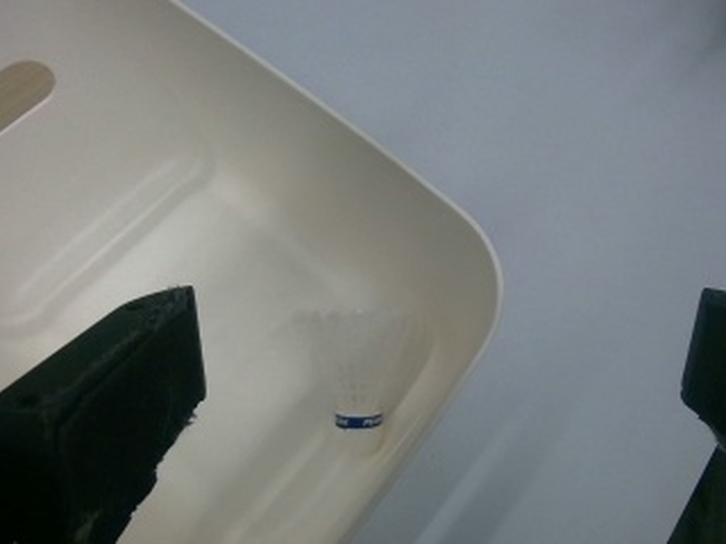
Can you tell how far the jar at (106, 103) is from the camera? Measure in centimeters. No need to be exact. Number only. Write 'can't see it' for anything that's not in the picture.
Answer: can't see it
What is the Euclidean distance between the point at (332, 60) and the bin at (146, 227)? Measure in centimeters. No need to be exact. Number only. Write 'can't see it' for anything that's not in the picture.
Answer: 19
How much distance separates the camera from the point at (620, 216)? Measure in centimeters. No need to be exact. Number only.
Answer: 32
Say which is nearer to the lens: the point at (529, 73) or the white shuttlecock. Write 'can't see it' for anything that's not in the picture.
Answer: white shuttlecock
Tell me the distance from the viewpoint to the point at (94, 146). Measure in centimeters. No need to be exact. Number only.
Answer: 30
